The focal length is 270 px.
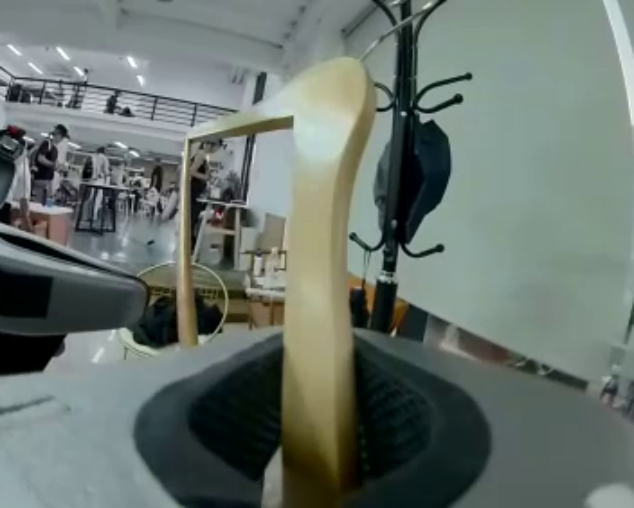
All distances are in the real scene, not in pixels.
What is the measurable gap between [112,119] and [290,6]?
468.0 centimetres

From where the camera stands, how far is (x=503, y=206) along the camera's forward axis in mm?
763

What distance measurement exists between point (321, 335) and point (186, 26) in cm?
350.2

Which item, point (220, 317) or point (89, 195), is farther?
point (89, 195)

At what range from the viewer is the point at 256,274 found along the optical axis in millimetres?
1742

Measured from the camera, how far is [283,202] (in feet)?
7.813

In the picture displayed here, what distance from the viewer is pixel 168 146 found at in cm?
493.0

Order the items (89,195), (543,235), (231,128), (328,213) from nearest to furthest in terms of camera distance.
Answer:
(328,213) → (231,128) → (543,235) → (89,195)

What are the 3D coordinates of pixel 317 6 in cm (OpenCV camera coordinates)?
(0.1, -199.9, 164.2)

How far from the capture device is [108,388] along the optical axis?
53 mm

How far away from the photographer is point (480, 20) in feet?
2.374

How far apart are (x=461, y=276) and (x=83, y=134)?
6583 mm

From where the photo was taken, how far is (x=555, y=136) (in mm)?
578

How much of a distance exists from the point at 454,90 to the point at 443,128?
0.540ft

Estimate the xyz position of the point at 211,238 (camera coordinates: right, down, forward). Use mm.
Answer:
(-1328, -163, 3332)

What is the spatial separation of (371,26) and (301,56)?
985 millimetres

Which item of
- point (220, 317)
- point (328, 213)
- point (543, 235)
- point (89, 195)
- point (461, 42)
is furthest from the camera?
point (89, 195)

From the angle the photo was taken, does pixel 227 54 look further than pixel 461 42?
Yes

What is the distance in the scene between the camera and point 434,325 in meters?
1.258

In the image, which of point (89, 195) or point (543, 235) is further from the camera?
point (89, 195)

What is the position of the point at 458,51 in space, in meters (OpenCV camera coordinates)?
(0.602, -0.816, 0.849)

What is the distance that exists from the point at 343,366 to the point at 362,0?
7.475ft

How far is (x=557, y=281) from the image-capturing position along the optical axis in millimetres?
616
